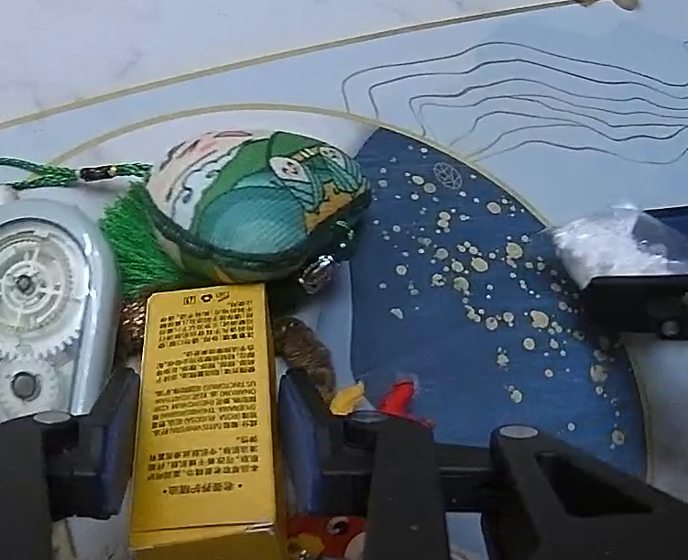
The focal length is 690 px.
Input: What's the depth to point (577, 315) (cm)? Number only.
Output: 23.9
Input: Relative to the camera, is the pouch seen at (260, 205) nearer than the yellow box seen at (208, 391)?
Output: no
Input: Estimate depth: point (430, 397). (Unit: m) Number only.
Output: 0.212
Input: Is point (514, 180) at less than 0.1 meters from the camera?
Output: no
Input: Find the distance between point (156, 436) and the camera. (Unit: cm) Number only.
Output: 13.9
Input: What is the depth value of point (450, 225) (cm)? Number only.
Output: 25.2
